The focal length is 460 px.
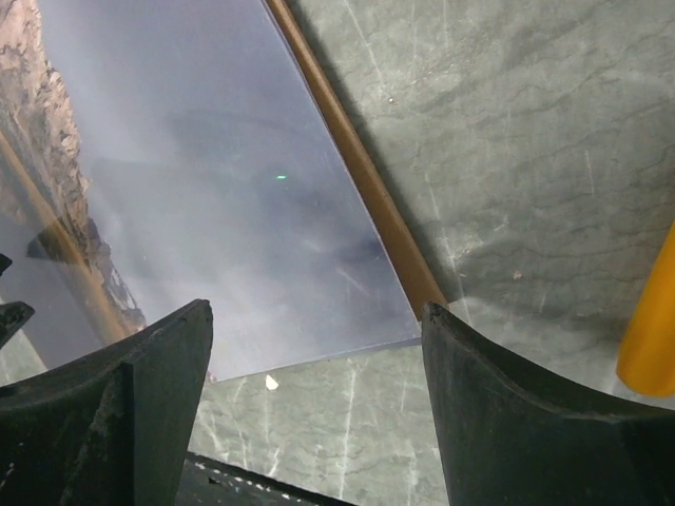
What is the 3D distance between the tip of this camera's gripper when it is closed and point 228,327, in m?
0.10

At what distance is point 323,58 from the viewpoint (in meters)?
0.15

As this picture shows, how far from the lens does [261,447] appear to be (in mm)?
271

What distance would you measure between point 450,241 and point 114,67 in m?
0.17

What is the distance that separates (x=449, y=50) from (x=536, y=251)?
0.07 m

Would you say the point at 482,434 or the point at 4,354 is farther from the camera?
the point at 4,354

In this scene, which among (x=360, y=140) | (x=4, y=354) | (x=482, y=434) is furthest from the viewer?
(x=4, y=354)

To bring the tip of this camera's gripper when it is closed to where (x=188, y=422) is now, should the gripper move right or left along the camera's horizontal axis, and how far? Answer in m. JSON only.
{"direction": "left", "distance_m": 0.034}

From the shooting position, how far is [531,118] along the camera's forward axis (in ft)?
0.41

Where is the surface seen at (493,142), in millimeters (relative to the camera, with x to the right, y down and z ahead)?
(45, -32, 134)

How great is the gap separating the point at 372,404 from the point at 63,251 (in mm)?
236

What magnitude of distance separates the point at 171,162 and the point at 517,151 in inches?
5.93

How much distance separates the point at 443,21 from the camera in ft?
0.42

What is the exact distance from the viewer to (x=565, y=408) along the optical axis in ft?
0.21

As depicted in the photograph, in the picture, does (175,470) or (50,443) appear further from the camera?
(175,470)

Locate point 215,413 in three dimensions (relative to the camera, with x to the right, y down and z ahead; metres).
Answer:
(-0.076, 0.100, 0.284)

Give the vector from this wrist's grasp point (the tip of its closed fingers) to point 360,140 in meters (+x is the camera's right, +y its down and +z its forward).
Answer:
(0.015, -0.057, 0.008)

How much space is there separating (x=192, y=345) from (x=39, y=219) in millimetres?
249

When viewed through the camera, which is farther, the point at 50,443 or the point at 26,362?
the point at 26,362

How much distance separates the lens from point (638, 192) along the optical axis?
119mm

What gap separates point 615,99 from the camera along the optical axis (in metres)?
0.11

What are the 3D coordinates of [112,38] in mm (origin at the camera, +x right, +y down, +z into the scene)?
(-100, -95, 199)

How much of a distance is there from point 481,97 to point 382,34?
0.04 meters

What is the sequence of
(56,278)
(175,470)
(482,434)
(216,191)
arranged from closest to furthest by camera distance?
(482,434)
(175,470)
(216,191)
(56,278)

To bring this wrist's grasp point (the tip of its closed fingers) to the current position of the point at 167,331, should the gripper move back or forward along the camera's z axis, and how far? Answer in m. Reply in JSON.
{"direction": "back", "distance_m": 0.041}

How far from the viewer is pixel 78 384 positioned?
78 millimetres

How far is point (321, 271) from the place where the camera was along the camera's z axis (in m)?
0.19
